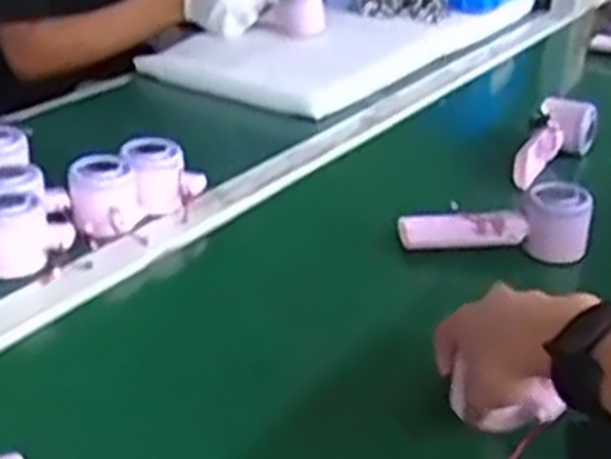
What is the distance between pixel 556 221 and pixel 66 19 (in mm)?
926

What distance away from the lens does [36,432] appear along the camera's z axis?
83.1cm

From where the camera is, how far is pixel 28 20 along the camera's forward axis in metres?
1.516

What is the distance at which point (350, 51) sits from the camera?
143.4 centimetres

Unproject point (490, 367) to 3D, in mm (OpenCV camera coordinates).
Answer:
(101, 75, 541)

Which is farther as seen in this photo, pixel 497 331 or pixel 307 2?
pixel 307 2

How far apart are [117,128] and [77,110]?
5.8 cm

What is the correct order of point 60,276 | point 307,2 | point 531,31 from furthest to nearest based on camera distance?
point 531,31
point 307,2
point 60,276

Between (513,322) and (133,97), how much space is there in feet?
2.683

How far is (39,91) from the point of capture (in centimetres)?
156.4

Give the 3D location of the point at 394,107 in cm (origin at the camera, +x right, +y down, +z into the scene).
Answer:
(11.5, -15.7, 127.7)

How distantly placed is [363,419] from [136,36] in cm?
90.7

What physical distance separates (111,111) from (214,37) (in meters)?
0.210

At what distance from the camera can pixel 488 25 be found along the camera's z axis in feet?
5.507

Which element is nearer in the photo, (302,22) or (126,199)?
(126,199)

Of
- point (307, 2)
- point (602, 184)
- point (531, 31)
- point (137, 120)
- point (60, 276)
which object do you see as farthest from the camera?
point (531, 31)

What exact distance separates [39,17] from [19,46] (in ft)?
0.176

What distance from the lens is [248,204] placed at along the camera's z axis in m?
0.943

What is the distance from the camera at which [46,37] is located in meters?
1.518

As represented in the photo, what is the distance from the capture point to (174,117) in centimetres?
124.3

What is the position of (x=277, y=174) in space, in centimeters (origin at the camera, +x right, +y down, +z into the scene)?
(-2.7, -5.4, 98.6)

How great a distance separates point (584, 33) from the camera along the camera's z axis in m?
1.846
